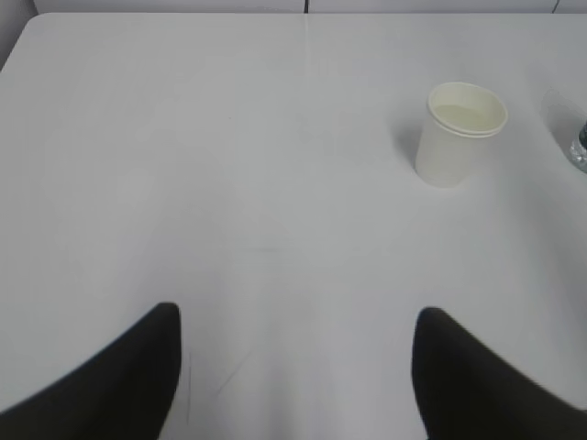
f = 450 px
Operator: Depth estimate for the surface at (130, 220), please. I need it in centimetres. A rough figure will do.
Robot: 41
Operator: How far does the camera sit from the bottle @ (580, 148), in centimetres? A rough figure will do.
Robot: 47
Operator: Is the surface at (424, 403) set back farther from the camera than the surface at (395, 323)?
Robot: nope
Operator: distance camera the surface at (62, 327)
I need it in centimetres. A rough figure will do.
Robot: 35
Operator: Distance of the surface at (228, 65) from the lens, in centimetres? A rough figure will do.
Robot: 58
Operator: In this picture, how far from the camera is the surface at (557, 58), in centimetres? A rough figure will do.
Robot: 62
